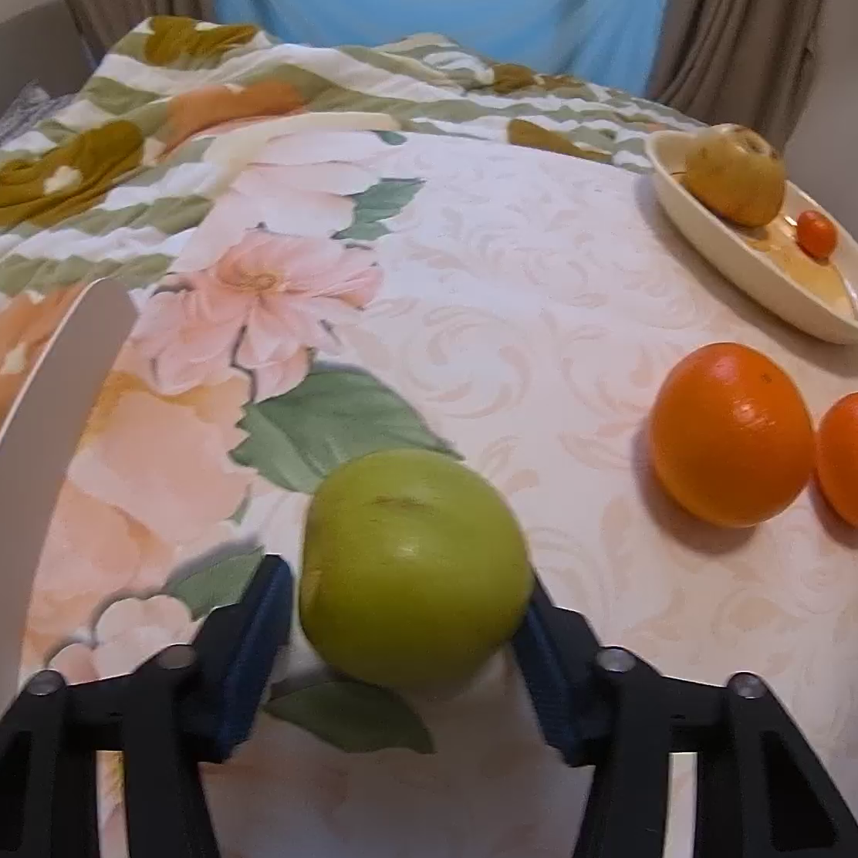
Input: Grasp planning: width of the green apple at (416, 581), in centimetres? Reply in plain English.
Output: In reality, the green apple at (416, 581) is 4.8 centimeters wide.
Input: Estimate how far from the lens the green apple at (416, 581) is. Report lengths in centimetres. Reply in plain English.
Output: The green apple at (416, 581) has a depth from the camera of 8.4 centimeters.
